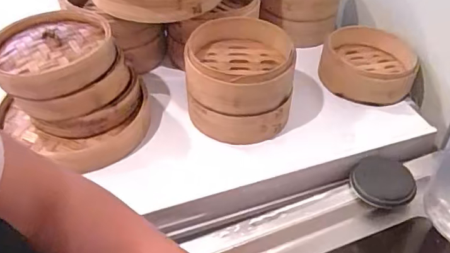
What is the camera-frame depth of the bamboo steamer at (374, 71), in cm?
68.8
